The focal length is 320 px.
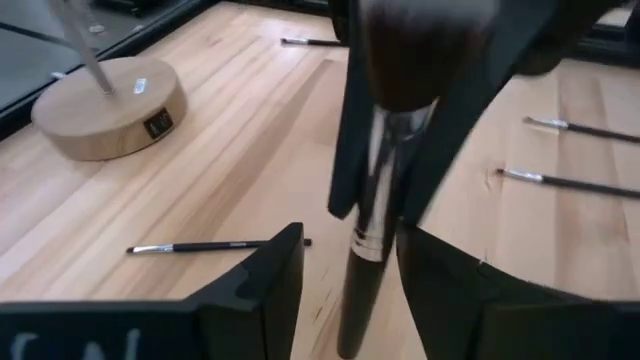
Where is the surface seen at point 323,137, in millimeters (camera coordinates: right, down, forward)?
(1, -45, 324)

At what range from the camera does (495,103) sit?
1.154 feet

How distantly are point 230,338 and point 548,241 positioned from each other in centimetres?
27.2

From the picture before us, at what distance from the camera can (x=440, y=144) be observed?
77 millimetres

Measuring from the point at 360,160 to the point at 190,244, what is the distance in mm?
208

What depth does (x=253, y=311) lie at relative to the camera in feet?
0.182

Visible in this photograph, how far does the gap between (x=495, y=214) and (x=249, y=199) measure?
0.203m

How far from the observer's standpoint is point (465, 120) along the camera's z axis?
0.078 meters

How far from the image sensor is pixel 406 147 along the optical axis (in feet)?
0.248

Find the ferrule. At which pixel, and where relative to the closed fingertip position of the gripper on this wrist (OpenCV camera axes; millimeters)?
[385, 165], offset (5, -23, -31)

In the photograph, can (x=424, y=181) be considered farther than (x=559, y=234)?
No

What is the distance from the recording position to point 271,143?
32.0cm

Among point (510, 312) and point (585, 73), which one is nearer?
point (510, 312)

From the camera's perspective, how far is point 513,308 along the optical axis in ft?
0.167

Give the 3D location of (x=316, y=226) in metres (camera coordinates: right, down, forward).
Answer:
(-0.005, 0.035, 0.257)

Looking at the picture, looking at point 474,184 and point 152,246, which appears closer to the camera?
point 152,246

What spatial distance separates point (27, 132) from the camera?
13.44 inches
